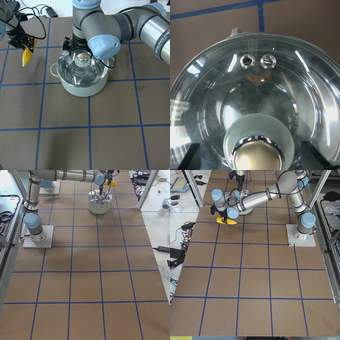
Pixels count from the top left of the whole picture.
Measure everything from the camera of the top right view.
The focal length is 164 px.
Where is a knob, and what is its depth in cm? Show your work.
Location: (256, 155)
Opposite edges: (233, 155), (280, 155)
Apparent span = 280 - 233 = 47 px
Physical span ≈ 3.8 cm
Depth = focal length * physical span / apparent span = 164 * 3.8 / 47 = 13.3 cm
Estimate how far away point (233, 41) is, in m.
0.191
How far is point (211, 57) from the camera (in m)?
0.201
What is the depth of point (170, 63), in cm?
34.1
